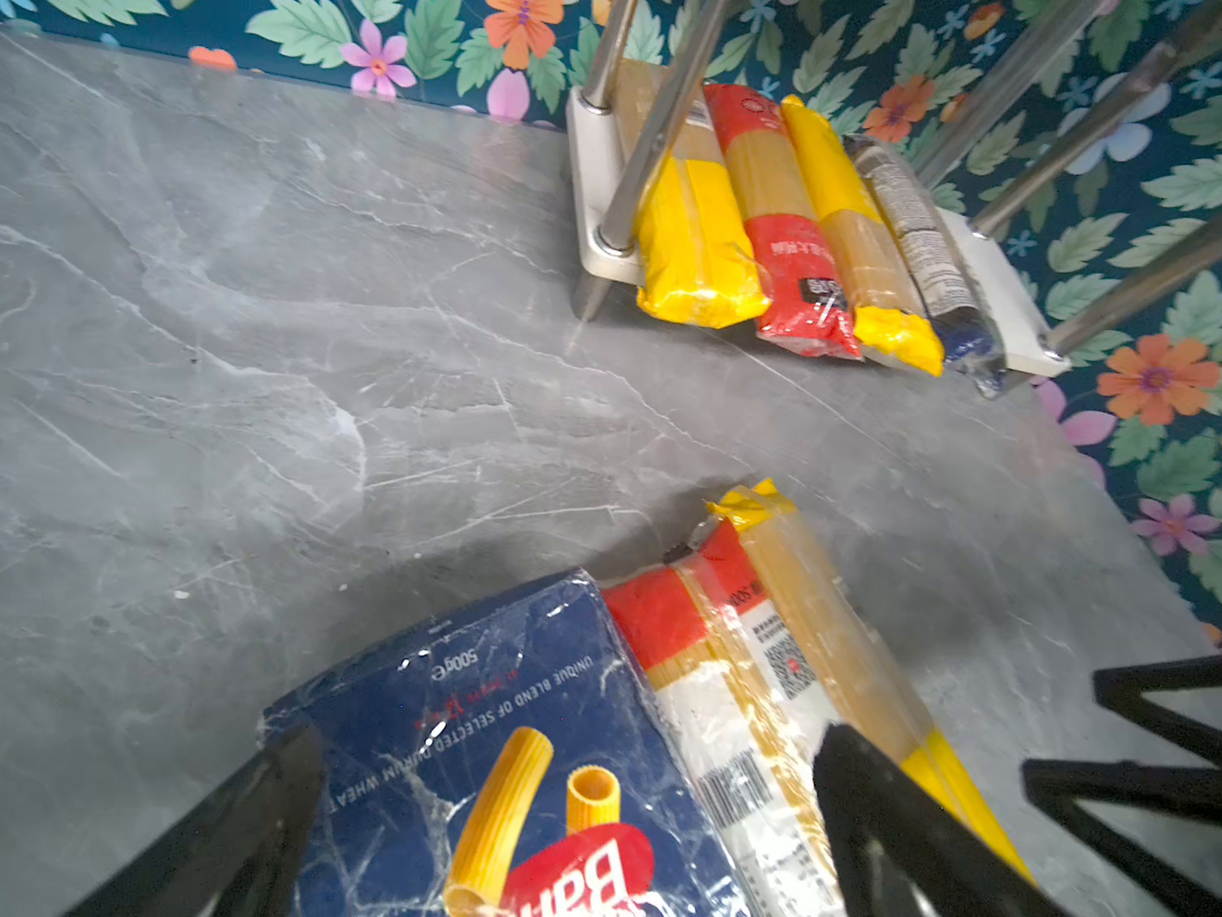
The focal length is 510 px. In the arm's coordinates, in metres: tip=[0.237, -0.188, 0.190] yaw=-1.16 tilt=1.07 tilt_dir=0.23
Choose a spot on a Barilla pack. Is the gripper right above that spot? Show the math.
Barilla pack: pixel (508, 797)
Where the gripper would land: (477, 783)
Error right in the picture: about 0.011 m
Error up in the picture: about -0.004 m
Picture right, in the arm's axes = (cos(yaw), sin(yaw)) = (cos(-1.16), sin(-1.16)) = (0.399, -0.917)
Picture up, in the arm's axes = (-sin(yaw), cos(yaw)) = (0.917, 0.399)
Move = error right * picture right + error up * picture up = 0.011 * (0.399, -0.917) + (-0.004) * (0.917, 0.399) = (0.001, -0.012) m
Goal = tip + move = (0.237, -0.188) + (0.001, -0.012) = (0.238, -0.200) m
Length of the move = sqrt(0.001^2 + (-0.012)^2) = 0.012 m
Lined up (within 0.02 m)? 0.012 < 0.02, so yes
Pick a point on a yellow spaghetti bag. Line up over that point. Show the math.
Yellow spaghetti bag: pixel (895, 332)
Where the gripper would land: (477, 783)
Error right in the picture: about 0.266 m
Error up in the picture: about 0.264 m
Picture right, in the arm's axes = (cos(yaw), sin(yaw)) = (cos(-1.16), sin(-1.16)) = (0.399, -0.917)
Picture up, in the arm's axes = (-sin(yaw), cos(yaw)) = (0.917, 0.399)
Move = error right * picture right + error up * picture up = 0.266 * (0.399, -0.917) + 0.264 * (0.917, 0.399) = (0.348, -0.139) m
Goal = tip + move = (0.237, -0.188) + (0.348, -0.139) = (0.585, -0.327) m
Length of the move = sqrt(0.348^2 + (-0.139)^2) = 0.375 m
Lined up before the move (within 0.02 m)? 0.375 >= 0.02, so no
